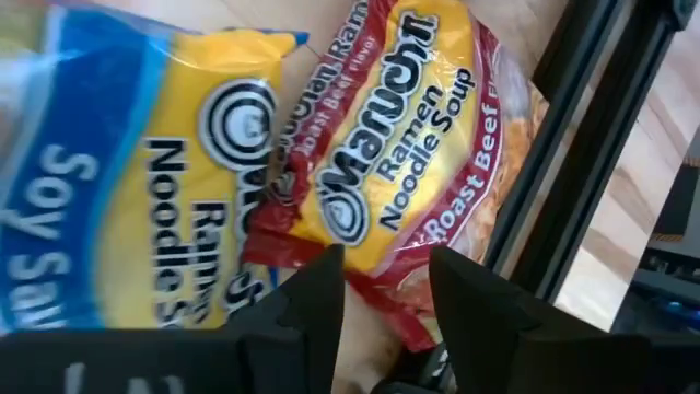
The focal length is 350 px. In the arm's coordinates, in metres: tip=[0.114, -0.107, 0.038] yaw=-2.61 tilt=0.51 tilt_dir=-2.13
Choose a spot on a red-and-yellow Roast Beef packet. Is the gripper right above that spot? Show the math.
Red-and-yellow Roast Beef packet: pixel (420, 164)
Going straight down, the gripper lands at: (363, 249)
Gap right in the image ≈ 0.023 m
Gap up in the image ≈ 0.028 m
Image right, in the arm's axes = (cos(yaw), sin(yaw)) = (cos(-2.61), sin(-2.61)) = (-0.862, -0.507)
Image up, in the arm's axes = (-sin(yaw), cos(yaw)) = (0.507, -0.862)
Move = gap right × image right + gap up × image up = 0.023 × (-0.862, -0.507) + 0.028 × (0.507, -0.862) = (-0.006, -0.036) m
Target = tip + move = (0.114, -0.107) + (-0.006, -0.036) = (0.108, -0.143) m
Distance to move = √((-0.006)² + (-0.036)²) = 0.036 m
Lined up (within 0.02 m)? 0.036 ≥ 0.02, so no
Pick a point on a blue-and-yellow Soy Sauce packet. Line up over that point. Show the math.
Blue-and-yellow Soy Sauce packet: pixel (132, 187)
Going straight down, the gripper lands at: (363, 249)
Gap right in the image ≈ -0.066 m
Gap up in the image ≈ 0.024 m
Image right, in the arm's axes = (cos(yaw), sin(yaw)) = (cos(-2.61), sin(-2.61)) = (-0.862, -0.507)
Image up, in the arm's axes = (-sin(yaw), cos(yaw)) = (0.507, -0.862)
Move = gap right × image right + gap up × image up = -0.066 × (-0.862, -0.507) + 0.024 × (0.507, -0.862) = (0.069, 0.013) m
Target = tip + move = (0.114, -0.107) + (0.069, 0.013) = (0.183, -0.094) m
Distance to move = √(0.069² + 0.013²) = 0.070 m
Lined up before moving (within 0.02 m)? 0.070 ≥ 0.02, so no
